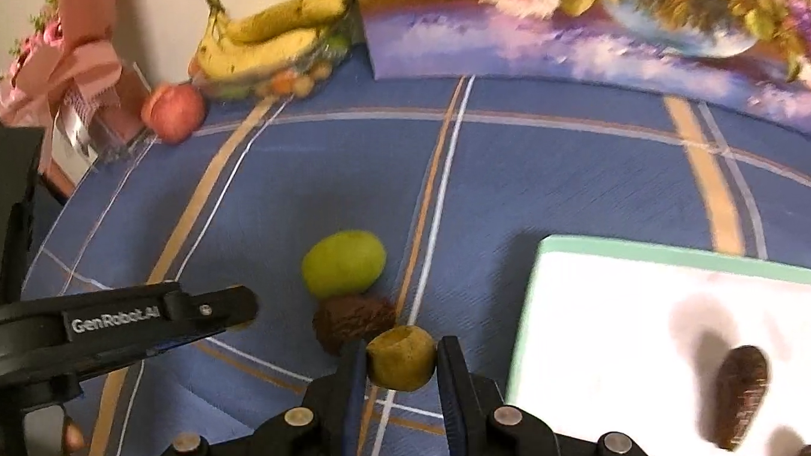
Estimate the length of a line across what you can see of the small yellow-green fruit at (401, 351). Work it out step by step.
Actual size ≈ 2.3 cm
Edge pixels: (401, 325), (401, 391)
Size in pixels = 391 - 325 = 66 px
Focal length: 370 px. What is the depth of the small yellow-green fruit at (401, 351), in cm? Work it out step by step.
Distance = focal length · actual size / size in pixels = 370 · 2.3 / 66 = 12.9 cm
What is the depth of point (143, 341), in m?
0.09
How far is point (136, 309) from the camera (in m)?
0.09
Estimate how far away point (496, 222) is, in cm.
22.6
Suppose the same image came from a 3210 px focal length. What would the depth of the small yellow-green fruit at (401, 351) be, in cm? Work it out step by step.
Distance = focal length · actual size / size in pixels = 3210 · 2.3 / 66 = 111.9 cm
